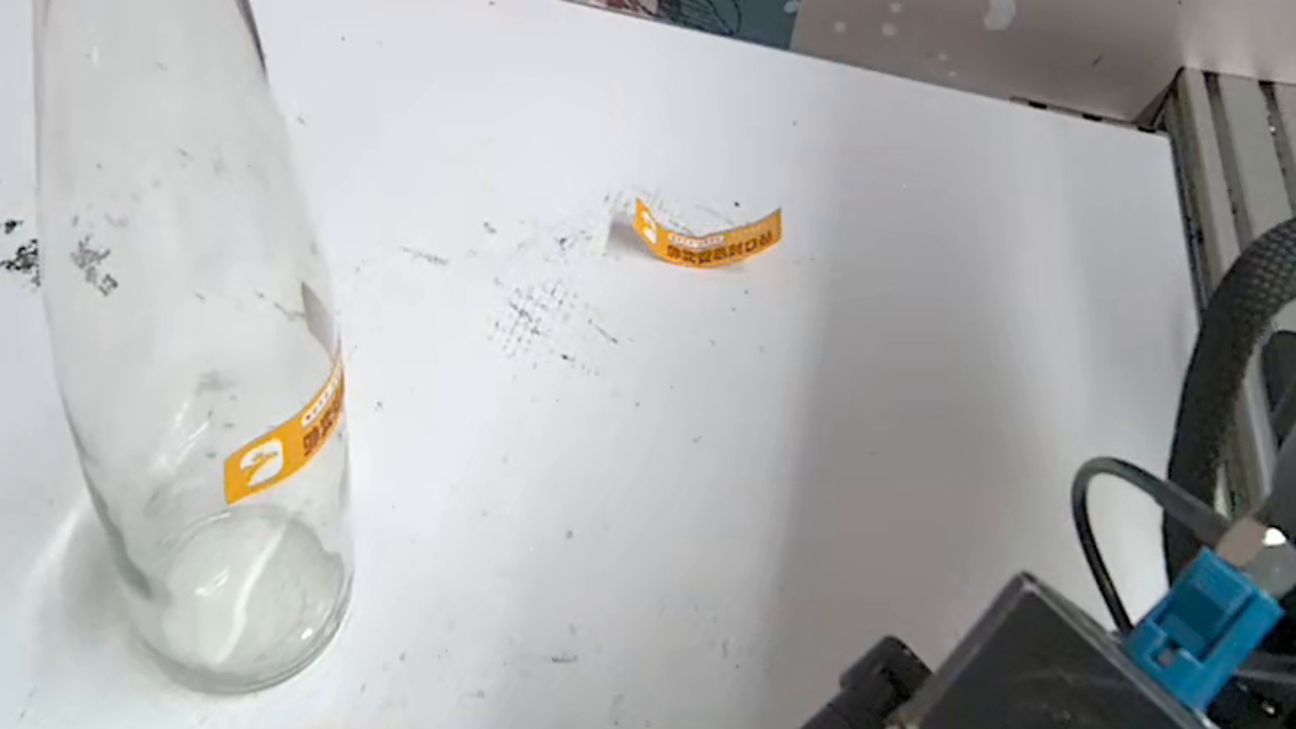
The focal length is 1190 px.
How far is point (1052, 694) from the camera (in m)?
0.141
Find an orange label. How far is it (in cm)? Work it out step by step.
Position in the image: (310, 430)
Edges: (225, 501), (343, 389)
Apparent size = √((343 − 225)² + (501 − 389)²) = 163 px
Real size ≈ 4.1 cm
Distance from the camera = focal length × real size ÷ apparent size = 1190 × 4.1 ÷ 163 = 29.9 cm
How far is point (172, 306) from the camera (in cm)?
28.1
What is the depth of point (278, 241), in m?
0.293
